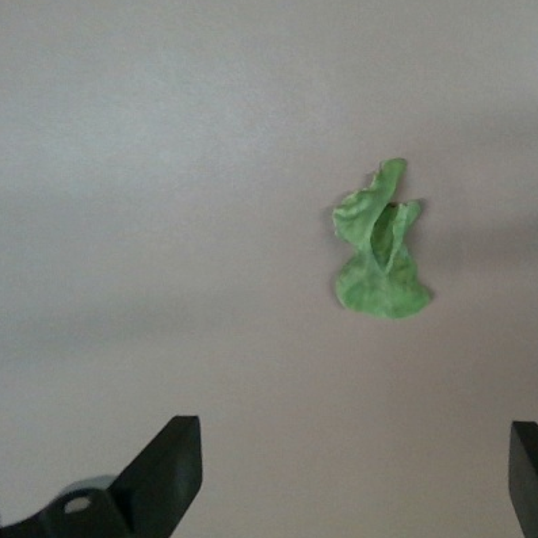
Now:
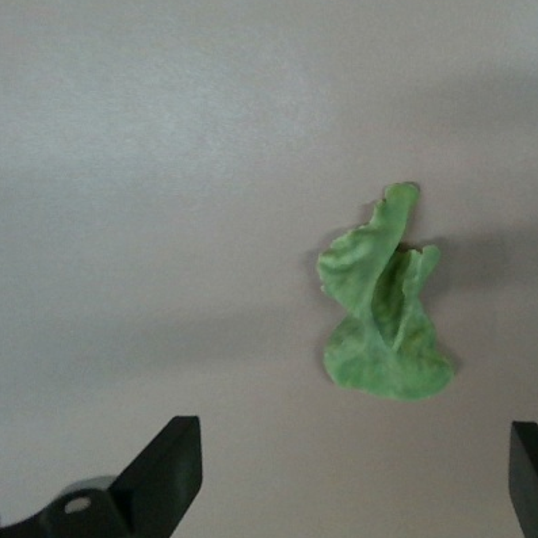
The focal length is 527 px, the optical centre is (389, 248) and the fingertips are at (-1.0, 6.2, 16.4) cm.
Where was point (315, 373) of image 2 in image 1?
[327, 299]
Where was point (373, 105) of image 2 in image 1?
[374, 103]
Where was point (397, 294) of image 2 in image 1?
[389, 235]
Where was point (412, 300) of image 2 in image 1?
[399, 239]
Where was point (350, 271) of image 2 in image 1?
[356, 218]
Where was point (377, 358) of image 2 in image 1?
[374, 284]
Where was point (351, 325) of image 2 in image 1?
[356, 260]
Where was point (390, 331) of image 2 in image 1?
[384, 260]
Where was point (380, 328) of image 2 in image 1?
[376, 258]
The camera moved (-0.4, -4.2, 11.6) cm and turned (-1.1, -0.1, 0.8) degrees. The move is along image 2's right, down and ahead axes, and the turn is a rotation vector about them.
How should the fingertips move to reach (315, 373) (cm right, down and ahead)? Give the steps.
Match in image 1: (327, 299)
Lens distortion: small
Without the rotation = (327, 299) rotated by (1.1, 0.1, -0.8) degrees = (329, 290)
Shift in y = 290 - 373 = -83 px
Pixels from centre = 290 - 248 = 42 px
Depth = (focal length * move down - pixels from centre * move ahead) / shift = (527 * (-4.2) - 42 * 11.6) / (-83) = (-2213.4 - 487.2) / (-83) = -2700.6 / (-83) = 32.5 cm
Right of the camera = (x - centre x) * depth / focal length = (315 - 389) * 32.5 / 527 = -4.6 cm
Down from the camera = (y - centre y) * depth / focal length = (373 - 248) * 32.5 / 527 = 7.7 cm
From the fingertips = (right, down, depth) - fingertips = (-4.6, 7.7, 32.5) - (-1.0, 6.2, 16.4) = (-3.6, 1.5, 16.1) cm
Between the fingers? no
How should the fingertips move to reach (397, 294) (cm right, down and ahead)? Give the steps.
Match in image 1: (389, 235)
Lens distortion: small
Without the rotation = (389, 235) rotated by (1.1, 0.1, -0.8) degrees = (390, 225)
Shift in y = 225 - 294 = -69 px
Pixels from centre = 225 - 248 = -23 px
Depth = (focal length * move down - pixels from centre * move ahead) / shift = (527 * (-4.2) - (-23) * 11.6) / (-69) = (-2213.4 - (-266.8)) / (-69) = -1946.6 / (-69) = 28.2 cm
Right of the camera = (x - centre x) * depth / focal length = (397 - 389) * 28.2 / 527 = 0.4 cm
Down from the camera = (y - centre y) * depth / focal length = (294 - 248) * 28.2 / 527 = 2.5 cm
From the fingertips = (right, down, depth) - fingertips = (0.4, 2.5, 28.2) - (-1.0, 6.2, 16.4) = (1.4, -3.7, 11.8) cm
Between the fingers? no
